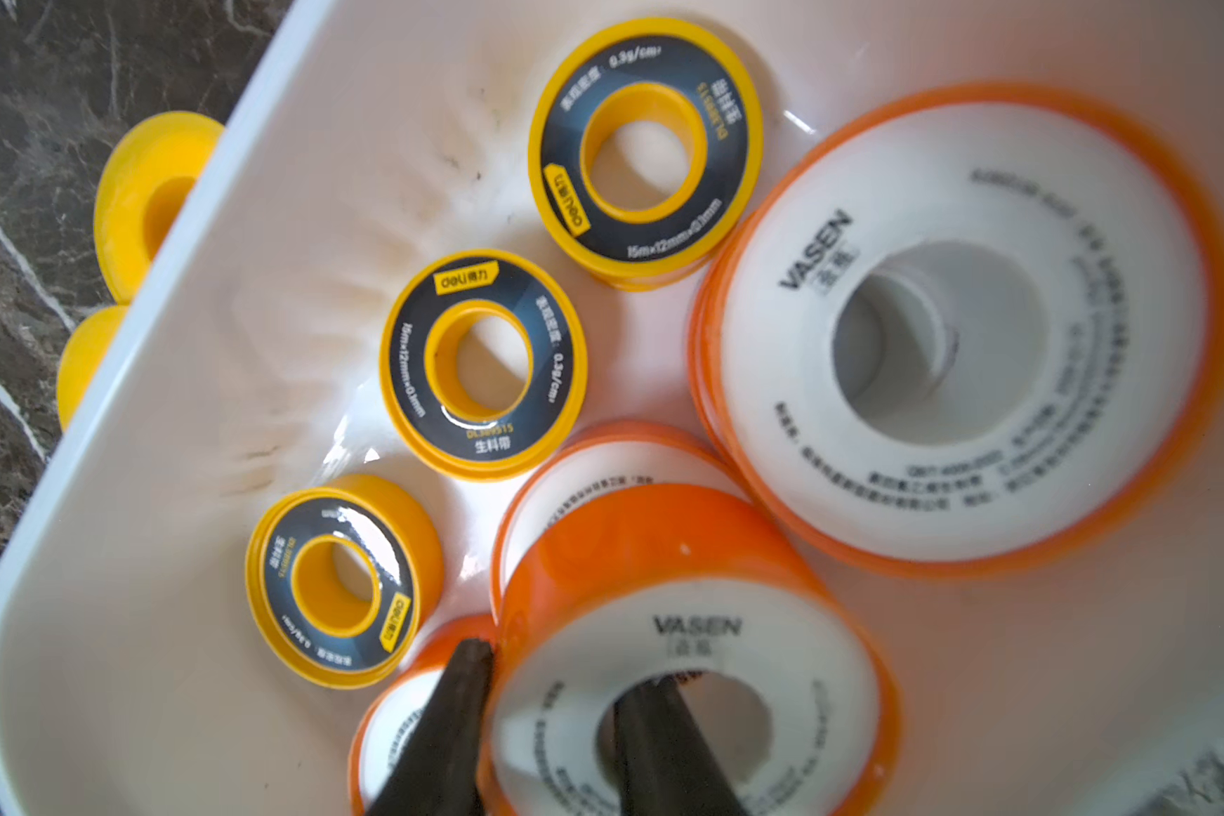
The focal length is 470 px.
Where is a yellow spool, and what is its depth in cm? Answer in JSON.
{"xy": [160, 156], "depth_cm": 12.8}
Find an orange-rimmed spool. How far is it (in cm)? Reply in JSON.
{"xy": [666, 580], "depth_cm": 7.2}
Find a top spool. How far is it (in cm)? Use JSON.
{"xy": [652, 71], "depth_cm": 10.8}
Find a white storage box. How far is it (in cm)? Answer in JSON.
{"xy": [184, 410], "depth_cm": 10.2}
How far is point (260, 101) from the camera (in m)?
0.077
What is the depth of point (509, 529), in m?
0.114
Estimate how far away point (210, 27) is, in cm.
14.9
